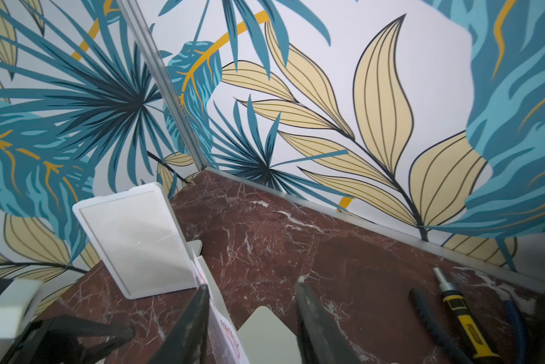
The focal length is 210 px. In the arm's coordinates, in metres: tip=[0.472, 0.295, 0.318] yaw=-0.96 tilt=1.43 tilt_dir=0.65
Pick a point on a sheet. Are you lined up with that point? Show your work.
Sheet: pixel (232, 343)
Spot straight below the gripper: below the picture
Gap right in the picture ≈ -0.034 m
Gap up in the picture ≈ 0.011 m
Picture right, in the arm's axes = (cos(yaw), sin(yaw)) = (cos(-0.96), sin(-0.96)) = (0.574, -0.819)
Picture up, in the arm's axes = (-sin(yaw), cos(yaw)) = (0.819, 0.574)
Move = gap right * picture right + gap up * picture up = -0.034 * (0.574, -0.819) + 0.011 * (0.819, 0.574) = (-0.011, 0.034) m
Target = tip + move = (0.472, 0.295) + (-0.011, 0.034) = (0.461, 0.329) m
Distance to move = sqrt((-0.011)^2 + 0.034^2) = 0.036 m
Lined up (within 0.02 m)? 0.036 >= 0.02, so no
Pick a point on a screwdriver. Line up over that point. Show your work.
Screwdriver: pixel (463, 320)
Spot straight below the gripper: below the picture
Gap right in the picture ≈ 0.227 m
Gap up in the picture ≈ 0.078 m
Picture right, in the arm's axes = (cos(yaw), sin(yaw)) = (cos(-0.96), sin(-0.96)) = (0.574, -0.819)
Picture up, in the arm's axes = (-sin(yaw), cos(yaw)) = (0.819, 0.574)
Move = gap right * picture right + gap up * picture up = 0.227 * (0.574, -0.819) + 0.078 * (0.819, 0.574) = (0.194, -0.141) m
Target = tip + move = (0.472, 0.295) + (0.194, -0.141) = (0.666, 0.154) m
Distance to move = sqrt(0.194^2 + (-0.141)^2) = 0.240 m
Already lined up (within 0.02 m)? 0.240 >= 0.02, so no
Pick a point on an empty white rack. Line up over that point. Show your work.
Empty white rack: pixel (138, 239)
Spot straight below the gripper: below the picture
Gap right in the picture ≈ -0.259 m
Gap up in the picture ≈ 0.207 m
Picture right, in the arm's axes = (cos(yaw), sin(yaw)) = (cos(-0.96), sin(-0.96)) = (0.574, -0.819)
Picture up, in the arm's axes = (-sin(yaw), cos(yaw)) = (0.819, 0.574)
Move = gap right * picture right + gap up * picture up = -0.259 * (0.574, -0.819) + 0.207 * (0.819, 0.574) = (0.021, 0.331) m
Target = tip + move = (0.472, 0.295) + (0.021, 0.331) = (0.493, 0.626) m
Distance to move = sqrt(0.021^2 + 0.331^2) = 0.332 m
Already lined up (within 0.02 m)? 0.332 >= 0.02, so no
